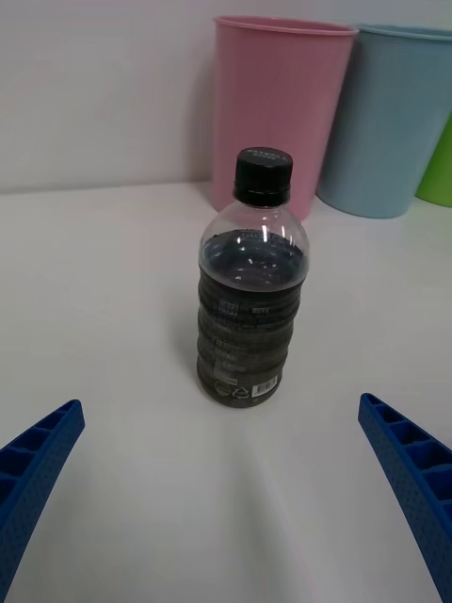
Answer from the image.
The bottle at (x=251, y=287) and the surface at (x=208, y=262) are 3.0 centimeters apart.
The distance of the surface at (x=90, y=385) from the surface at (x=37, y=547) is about 11.0 centimeters.
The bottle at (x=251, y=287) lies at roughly 21.1 centimeters from the camera.
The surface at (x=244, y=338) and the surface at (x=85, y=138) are 44.4 centimeters apart.
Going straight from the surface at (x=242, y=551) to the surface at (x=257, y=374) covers 10.5 centimeters.
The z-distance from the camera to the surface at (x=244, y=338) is 23.7 centimeters.
